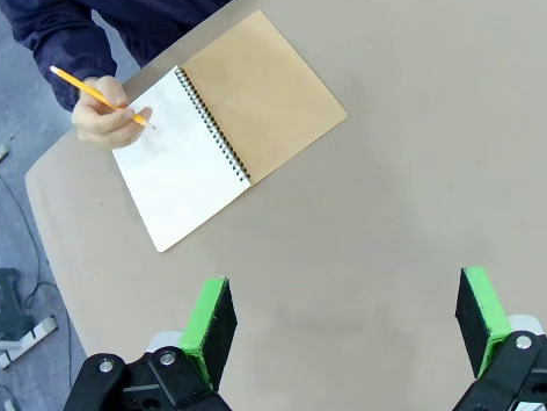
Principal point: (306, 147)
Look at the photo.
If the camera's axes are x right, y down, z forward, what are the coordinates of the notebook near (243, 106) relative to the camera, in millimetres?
(-76, -50, 514)
